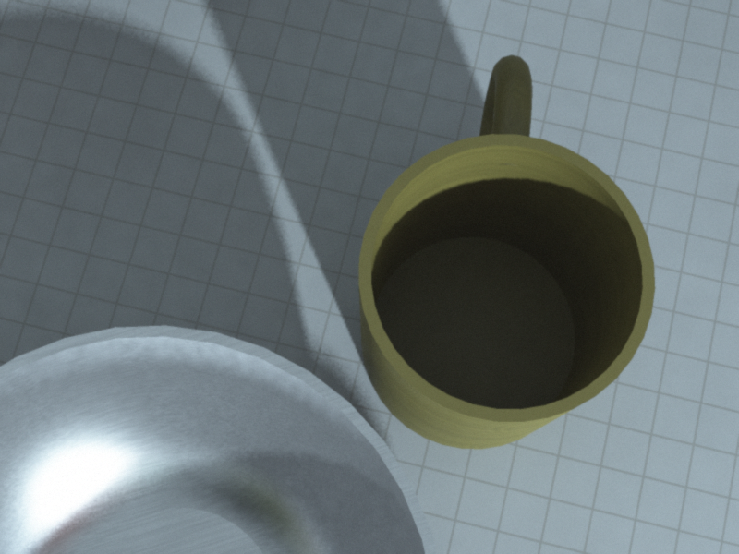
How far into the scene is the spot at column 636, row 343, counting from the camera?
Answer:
Approx. 25.0 centimeters
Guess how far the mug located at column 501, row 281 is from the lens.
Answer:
Approx. 34.2 centimeters
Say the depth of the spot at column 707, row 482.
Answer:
Approx. 33.1 centimeters
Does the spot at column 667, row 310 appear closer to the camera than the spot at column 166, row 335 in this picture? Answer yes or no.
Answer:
No
